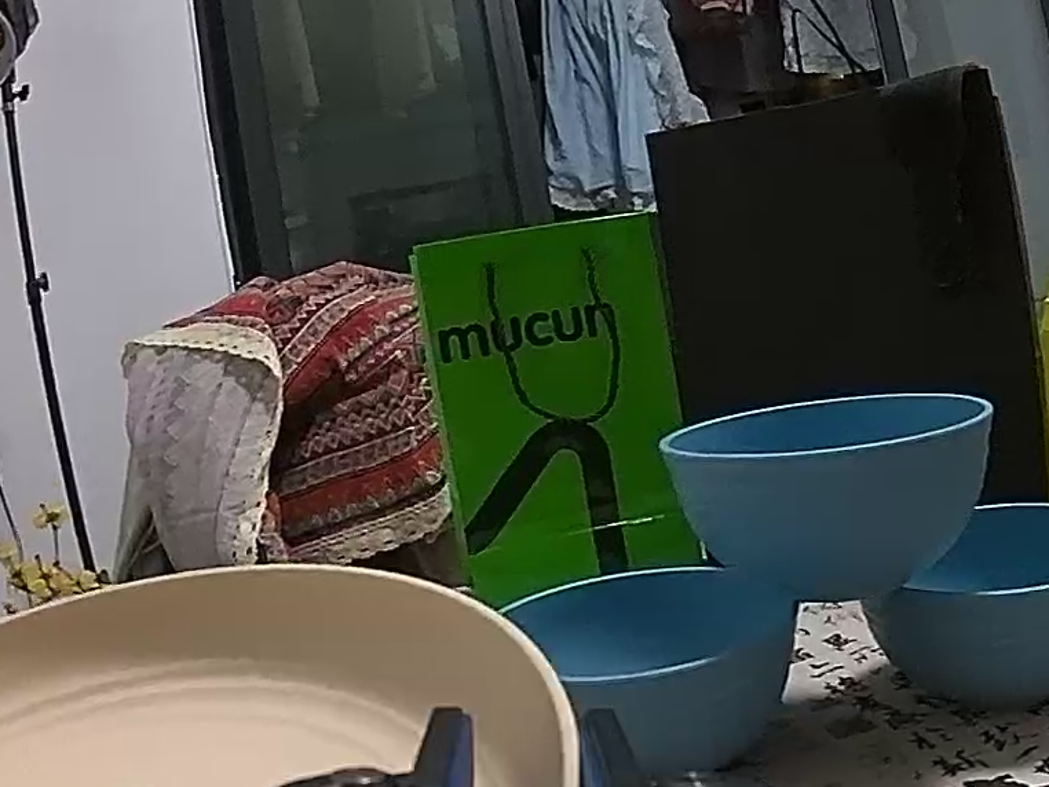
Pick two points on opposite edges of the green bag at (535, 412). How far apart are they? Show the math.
True span ≈ 17.0 cm
Endpoints: (441, 427), (676, 392)
Span in pixels = sqrt((676 - 441)^2 + (427 - 392)^2) = 238 px
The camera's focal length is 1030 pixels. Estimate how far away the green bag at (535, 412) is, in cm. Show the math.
Depth = focal length * true span / span in pixels = 1030 * 17.0 / 238 = 73.6 cm
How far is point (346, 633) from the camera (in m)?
0.195
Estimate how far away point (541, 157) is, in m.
2.190
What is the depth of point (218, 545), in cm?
112.6
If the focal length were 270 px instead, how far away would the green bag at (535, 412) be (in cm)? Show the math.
Depth = focal length * true span / span in pixels = 270 * 17.0 / 238 = 19.3 cm
